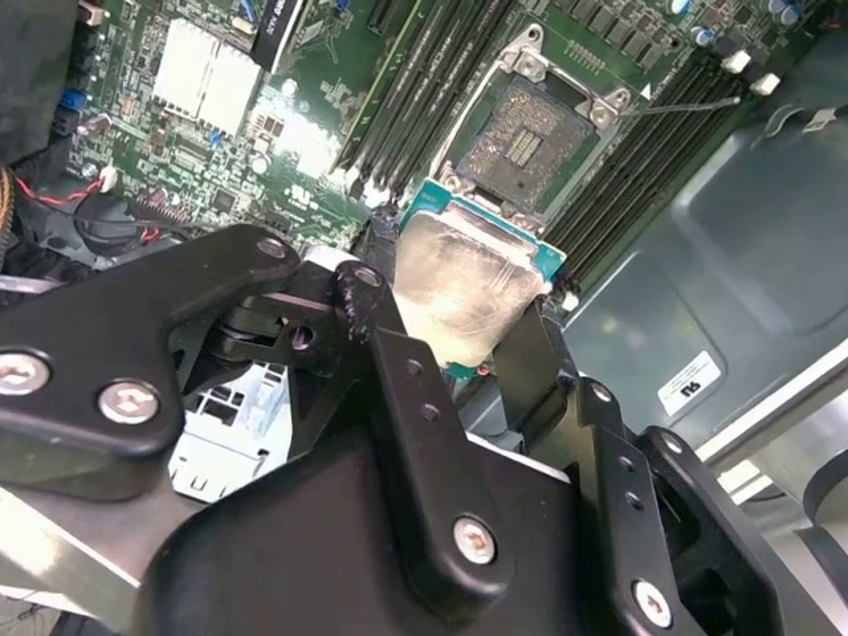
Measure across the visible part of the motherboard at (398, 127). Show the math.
True span ≈ 34.7 cm
Edges: (78, 127), (729, 127)
Apparent span = 729 - 78 = 651 px
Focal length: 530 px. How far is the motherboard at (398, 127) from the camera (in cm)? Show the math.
Distance = focal length × true span / apparent span = 530 × 34.7 / 651 = 28.3 cm
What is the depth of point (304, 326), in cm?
10.6
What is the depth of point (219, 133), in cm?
28.2
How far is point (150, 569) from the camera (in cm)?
5.3
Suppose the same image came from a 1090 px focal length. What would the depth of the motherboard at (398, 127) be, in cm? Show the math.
Distance = focal length × true span / apparent span = 1090 × 34.7 / 651 = 58.1 cm
